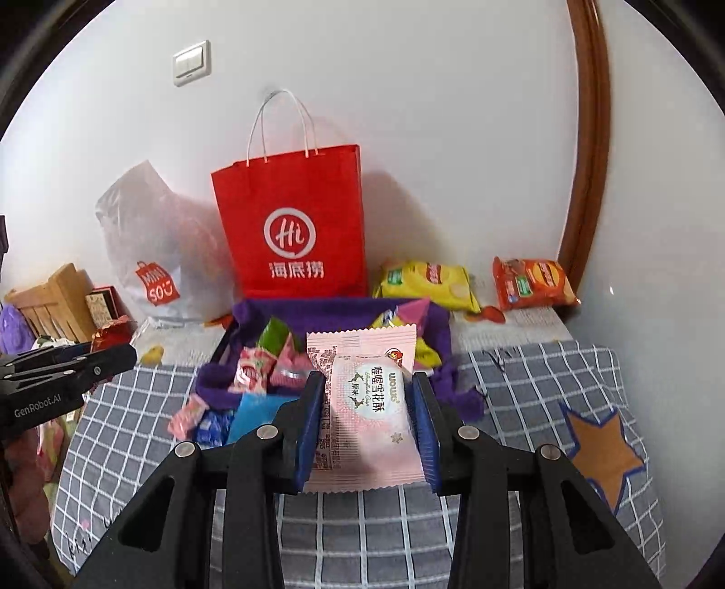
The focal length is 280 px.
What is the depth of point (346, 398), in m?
0.11
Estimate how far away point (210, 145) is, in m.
0.41
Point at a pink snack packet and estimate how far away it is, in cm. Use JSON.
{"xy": [366, 442], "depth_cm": 9.5}
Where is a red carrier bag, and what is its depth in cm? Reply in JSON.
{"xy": [290, 211], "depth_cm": 37.8}
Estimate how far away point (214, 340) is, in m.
0.44
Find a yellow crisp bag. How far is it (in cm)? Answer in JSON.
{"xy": [447, 285], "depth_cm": 48.0}
